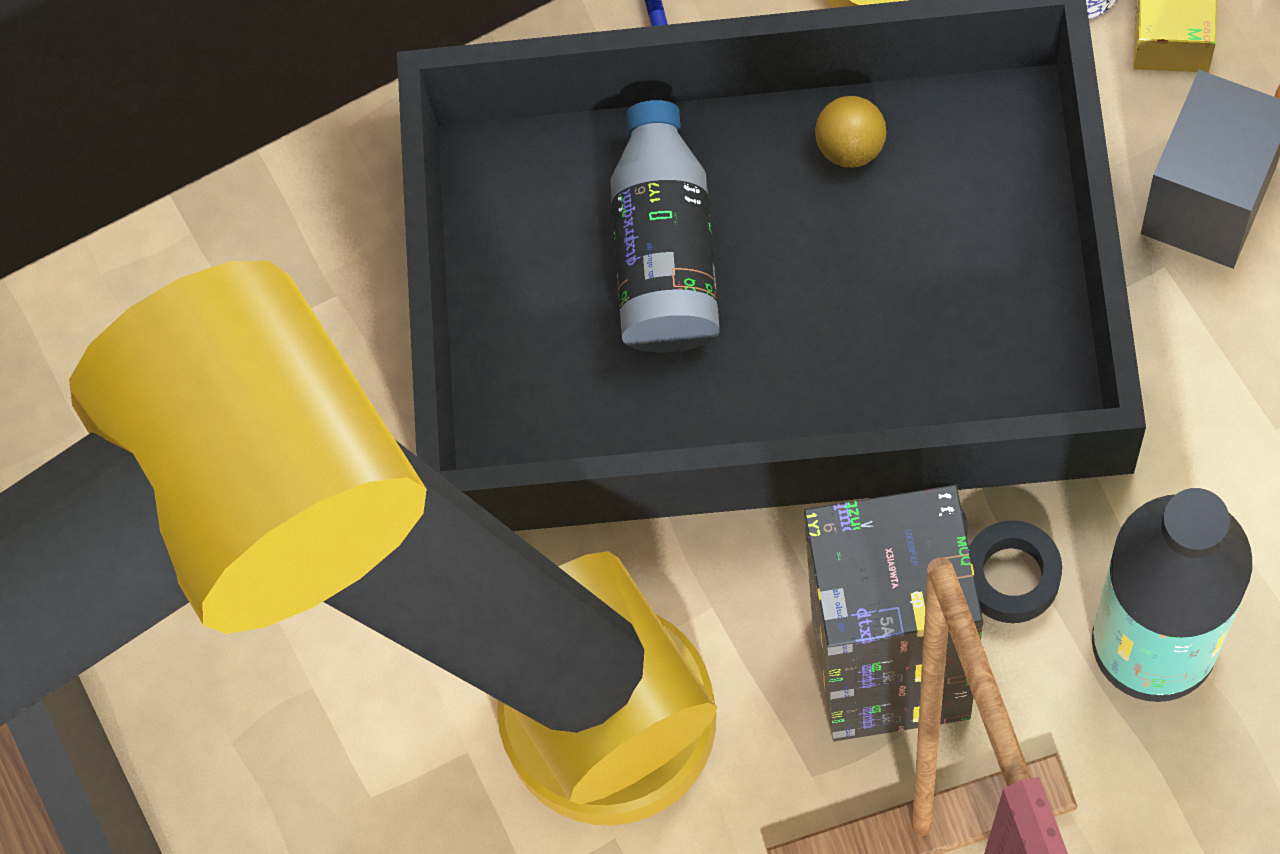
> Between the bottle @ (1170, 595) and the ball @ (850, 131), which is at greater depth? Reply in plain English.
The ball is the more distant one.
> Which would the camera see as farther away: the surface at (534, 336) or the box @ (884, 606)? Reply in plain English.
That's the surface at (534, 336).
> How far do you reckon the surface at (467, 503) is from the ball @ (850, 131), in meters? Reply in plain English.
Best guess: 0.53 m.
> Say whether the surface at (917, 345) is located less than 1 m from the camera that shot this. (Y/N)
N.
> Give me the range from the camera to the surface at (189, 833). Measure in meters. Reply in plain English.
1.53 m, roughly.
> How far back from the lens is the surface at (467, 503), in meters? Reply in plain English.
Roughly 1.14 m from the viewpoint.
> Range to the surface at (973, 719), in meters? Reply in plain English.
It's roughly 1.52 m from the lens.
